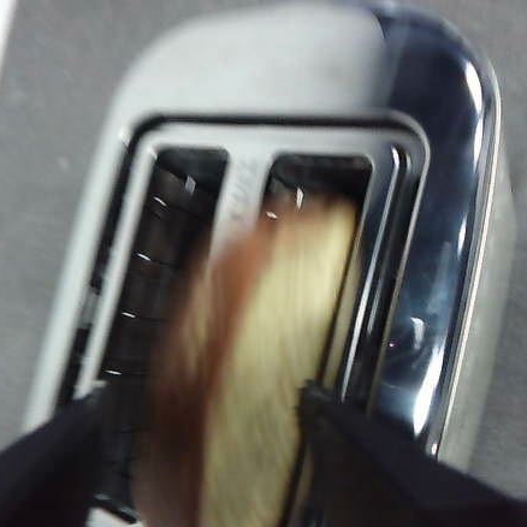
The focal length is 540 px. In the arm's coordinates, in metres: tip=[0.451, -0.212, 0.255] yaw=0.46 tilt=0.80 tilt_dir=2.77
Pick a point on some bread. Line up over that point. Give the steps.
Bread: at (242, 343)
Spot straight below the gripper: (289, 399)
Offset right in the image ≈ -0.013 m
Offset up in the image ≈ 0.018 m
Image right, in the arm's axes = (cos(yaw), sin(yaw)) = (cos(0.46), sin(0.46)) = (0.896, 0.444)
Image up, in the arm's axes = (-sin(yaw), cos(yaw)) = (-0.444, 0.896)
Move = offset right × image right + offset up × image up = -0.013 × (0.896, 0.444) + 0.018 × (-0.444, 0.896) = (-0.020, 0.010) m
Goal = tip + move = (0.451, -0.212) + (-0.020, 0.010) = (0.431, -0.202) m
Length of the move = √((-0.020)² + 0.010²) = 0.022 m
Already lined up (within 0.02 m)? 0.022 ≥ 0.02, so no
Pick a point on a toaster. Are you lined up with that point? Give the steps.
Toaster: at (250, 107)
Spot straight below the gripper: (289, 399)
Offset right in the image ≈ -0.018 m
Offset up in the image ≈ 0.110 m
Image right, in the arm's axes = (cos(yaw), sin(yaw)) = (cos(0.46), sin(0.46)) = (0.896, 0.444)
Image up, in the arm's axes = (-sin(yaw), cos(yaw)) = (-0.444, 0.896)
Move = offset right × image right + offset up × image up = -0.018 × (0.896, 0.444) + 0.110 × (-0.444, 0.896) = (-0.065, 0.091) m
Goal = tip + move = (0.451, -0.212) + (-0.065, 0.091) = (0.386, -0.121) m
Length of the move = √((-0.065)² + 0.091²) = 0.112 m
Lined up (within 0.02 m)? 0.112 ≥ 0.02, so no
